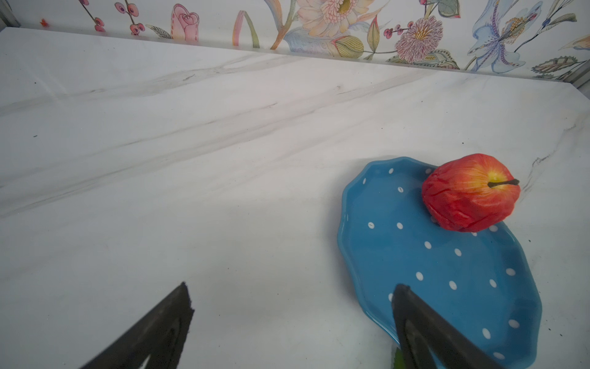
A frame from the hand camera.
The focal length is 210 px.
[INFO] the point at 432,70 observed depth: 42.0 centimetres
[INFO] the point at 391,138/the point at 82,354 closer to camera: the point at 82,354
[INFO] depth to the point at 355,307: 18.4 centimetres
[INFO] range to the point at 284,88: 32.5 centimetres
